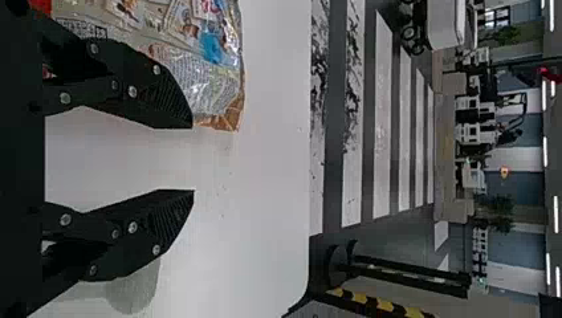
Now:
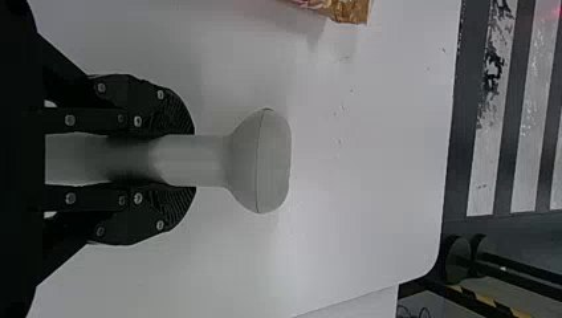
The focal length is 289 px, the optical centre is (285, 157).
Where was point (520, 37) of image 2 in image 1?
[368, 79]
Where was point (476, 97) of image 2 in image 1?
[341, 128]
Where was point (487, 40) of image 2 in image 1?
[346, 82]
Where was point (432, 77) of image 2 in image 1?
[293, 149]
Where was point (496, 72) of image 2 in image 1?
[354, 106]
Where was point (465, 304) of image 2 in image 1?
[343, 306]
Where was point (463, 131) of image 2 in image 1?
[334, 156]
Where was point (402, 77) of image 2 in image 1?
[270, 154]
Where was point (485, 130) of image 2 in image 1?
[350, 153]
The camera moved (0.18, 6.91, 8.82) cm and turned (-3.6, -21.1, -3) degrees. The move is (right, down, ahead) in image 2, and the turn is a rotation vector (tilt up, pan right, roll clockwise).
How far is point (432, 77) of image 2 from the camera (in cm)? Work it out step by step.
Match in image 1: (293, 149)
Lens distortion: small
Corrected for the turn = (293, 149) rotated by (3.6, 21.1, 3) degrees = (407, 133)
Shift in y = 133 − 77 = 56 px
Pixels from centre = 133 − 157 = -24 px
Depth = (focal length × move down − pixels from centre × move ahead) ÷ shift = (289 × 6.91 − (-24) × 8.82) ÷ 56 = (1996.99 − (-211.68)) ÷ 56 = 2208.67 ÷ 56 = 39.4 cm
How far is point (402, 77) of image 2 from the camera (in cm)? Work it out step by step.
Match in image 1: (270, 154)
Lens distortion: small
Corrected for the turn = (270, 154) rotated by (3.6, 21.1, 3) degrees = (380, 137)
Shift in y = 137 − 77 = 60 px
Pixels from centre = 137 − 157 = -20 px
Depth = (focal length × move down − pixels from centre × move ahead) ÷ shift = (289 × 6.91 − (-20) × 8.82) ÷ 60 = (1996.99 − (-176.4)) ÷ 60 = 2173.39 ÷ 60 = 36.2 cm
